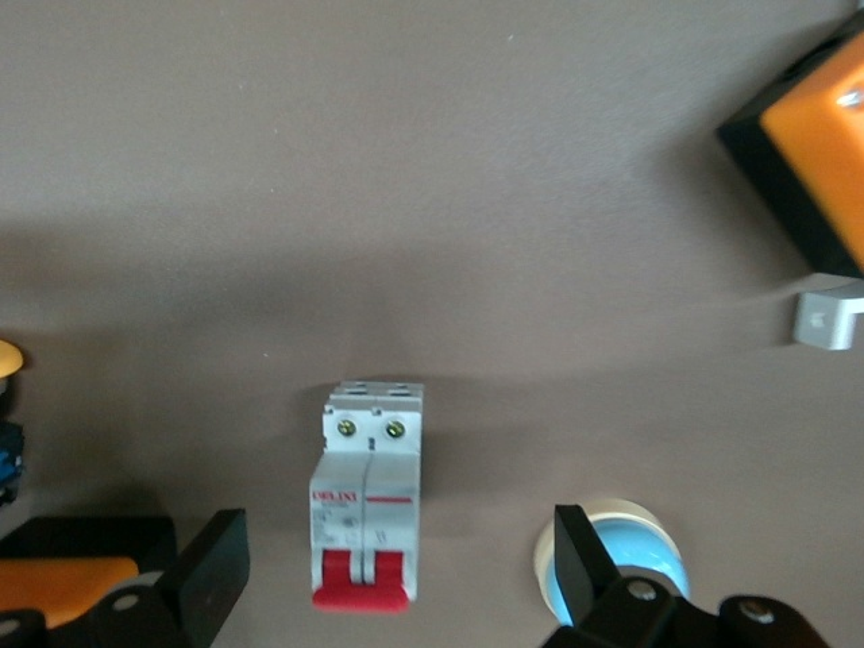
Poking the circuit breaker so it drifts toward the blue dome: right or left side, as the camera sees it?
left

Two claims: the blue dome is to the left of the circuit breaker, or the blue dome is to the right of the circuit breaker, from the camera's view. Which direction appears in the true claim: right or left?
right

